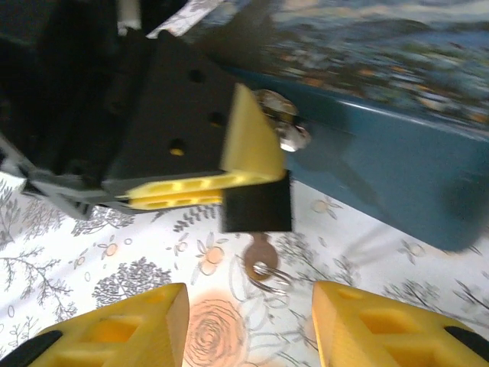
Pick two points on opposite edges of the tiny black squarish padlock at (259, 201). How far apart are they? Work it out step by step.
Physical span ≈ 3.0 cm
Endpoints: (222, 203), (290, 201)
Span in the image = √((290 - 222)² + (203 - 201)²) = 68 px
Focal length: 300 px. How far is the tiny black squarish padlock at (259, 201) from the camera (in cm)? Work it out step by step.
Distance = focal length × physical span / span in the image = 300 × 3.0 / 68 = 13.2 cm
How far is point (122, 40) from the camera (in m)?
0.104
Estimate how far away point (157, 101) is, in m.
0.098
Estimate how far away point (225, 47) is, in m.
0.147
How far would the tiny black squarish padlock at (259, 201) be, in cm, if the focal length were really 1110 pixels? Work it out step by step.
Distance = focal length × physical span / span in the image = 1110 × 3.0 / 68 = 49.0 cm
